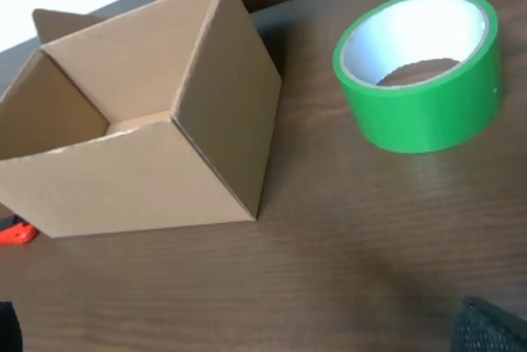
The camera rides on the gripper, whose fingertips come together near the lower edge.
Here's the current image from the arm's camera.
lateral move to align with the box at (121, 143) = Left by 61 mm
